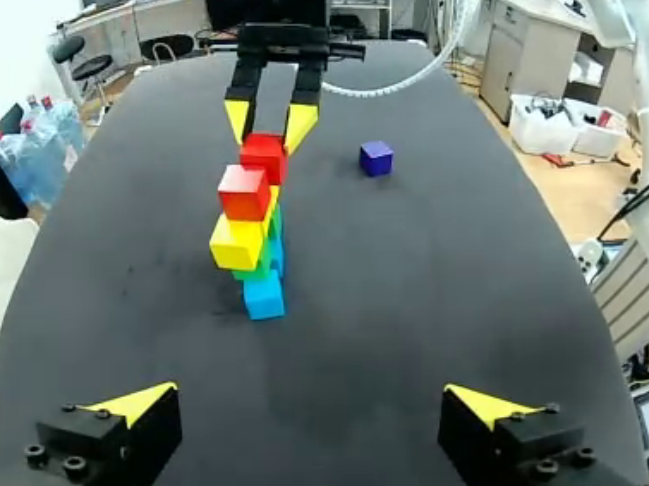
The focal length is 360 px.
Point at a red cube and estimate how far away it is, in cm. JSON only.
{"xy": [244, 189], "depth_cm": 24.5}
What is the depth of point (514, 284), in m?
0.321
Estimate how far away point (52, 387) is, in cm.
27.3
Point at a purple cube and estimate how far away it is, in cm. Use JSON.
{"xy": [378, 155], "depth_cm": 40.1}
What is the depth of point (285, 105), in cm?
54.6
